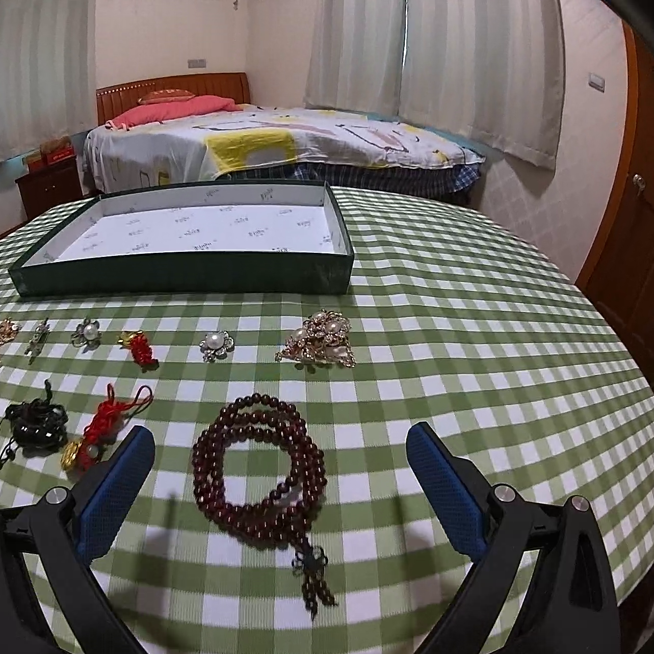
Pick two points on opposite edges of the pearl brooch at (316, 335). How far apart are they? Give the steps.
True size ≈ 3.4 cm
Edges: (314, 364), (318, 312)
Apparent size = √((318 - 314)² + (364 - 312)²) = 52 px
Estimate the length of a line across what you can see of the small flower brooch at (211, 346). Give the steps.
True size ≈ 2.2 cm
Edges: (200, 350), (233, 341)
Apparent size = √((233 - 200)² + (350 - 341)²) = 34 px
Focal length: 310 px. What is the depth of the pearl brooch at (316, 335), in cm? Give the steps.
Depth = focal length · true size / apparent size = 310 · 3.4 / 52 = 20.3 cm
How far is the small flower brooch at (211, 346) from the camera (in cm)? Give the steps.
Depth = focal length · true size / apparent size = 310 · 2.2 / 34 = 20.1 cm
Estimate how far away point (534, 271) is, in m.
0.302
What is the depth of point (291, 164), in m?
0.637
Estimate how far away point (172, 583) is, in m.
0.095
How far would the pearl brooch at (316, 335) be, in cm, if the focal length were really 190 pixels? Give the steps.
Depth = focal length · true size / apparent size = 190 · 3.4 / 52 = 12.4 cm
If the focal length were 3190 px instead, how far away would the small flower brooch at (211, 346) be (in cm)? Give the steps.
Depth = focal length · true size / apparent size = 3190 · 2.2 / 34 = 206.4 cm
